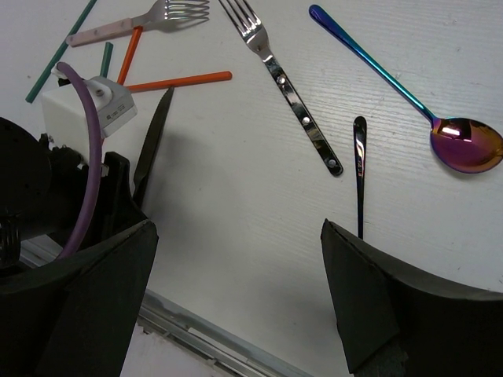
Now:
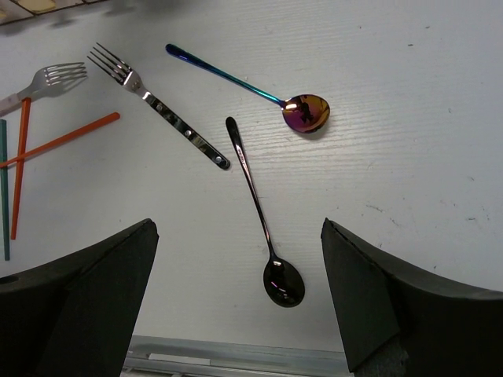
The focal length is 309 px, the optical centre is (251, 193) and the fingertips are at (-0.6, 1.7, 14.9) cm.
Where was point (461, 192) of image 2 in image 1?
out of view
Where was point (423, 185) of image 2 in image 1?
out of view
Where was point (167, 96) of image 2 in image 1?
[292, 67]
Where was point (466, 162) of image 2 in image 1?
out of view
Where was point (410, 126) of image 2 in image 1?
out of view
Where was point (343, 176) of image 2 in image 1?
[483, 234]
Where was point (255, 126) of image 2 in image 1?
[389, 137]
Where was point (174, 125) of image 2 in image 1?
[293, 106]
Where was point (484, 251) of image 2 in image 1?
out of view
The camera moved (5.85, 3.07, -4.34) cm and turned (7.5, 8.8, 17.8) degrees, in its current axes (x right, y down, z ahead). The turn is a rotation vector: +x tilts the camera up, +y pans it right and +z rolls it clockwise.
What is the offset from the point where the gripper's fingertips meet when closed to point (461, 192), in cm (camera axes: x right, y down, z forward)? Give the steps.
Same point in image 1: out of view, so can't triangulate
Depth by eye ≈ 27.9 cm
Right of the camera ≈ 19.2 cm
Down from the camera ≈ 0.0 cm
From the fingertips = (right, down, depth) - fingertips = (19.2, 0.0, 27.9) - (-0.6, 1.7, 14.9) = (19.8, -1.7, 13.0) cm
Would the fingertips close on that exact spot? no
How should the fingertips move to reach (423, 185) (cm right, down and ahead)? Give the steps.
Same point in image 1: out of view, so can't triangulate
Depth by eye ≈ 28.7 cm
Right of the camera = (x - centre x) · depth / focal length = (423 - 251) · 28.7 / 309 = 16.0 cm
Down from the camera = (y - centre y) · depth / focal length = (185 - 193) · 28.7 / 309 = -0.7 cm
From the fingertips = (right, down, depth) - fingertips = (16.0, -0.7, 28.7) - (-0.6, 1.7, 14.9) = (16.6, -2.4, 13.8) cm
Would the fingertips close on that exact spot? no
